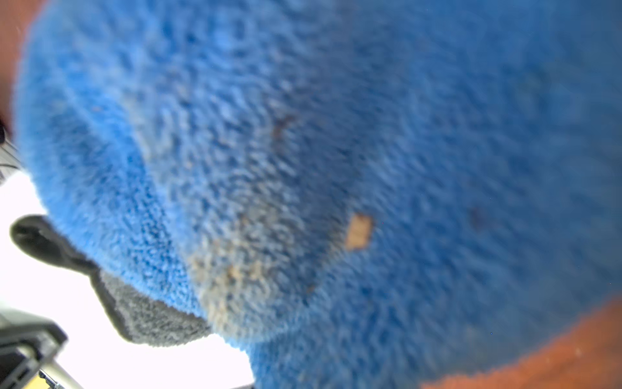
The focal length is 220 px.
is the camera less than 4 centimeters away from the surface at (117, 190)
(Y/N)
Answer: N
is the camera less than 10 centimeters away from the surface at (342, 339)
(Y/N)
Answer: Y
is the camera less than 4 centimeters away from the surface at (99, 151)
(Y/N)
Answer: N
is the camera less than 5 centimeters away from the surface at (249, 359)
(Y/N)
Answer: N
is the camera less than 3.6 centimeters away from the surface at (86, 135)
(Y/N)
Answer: N
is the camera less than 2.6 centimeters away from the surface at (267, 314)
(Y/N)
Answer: N
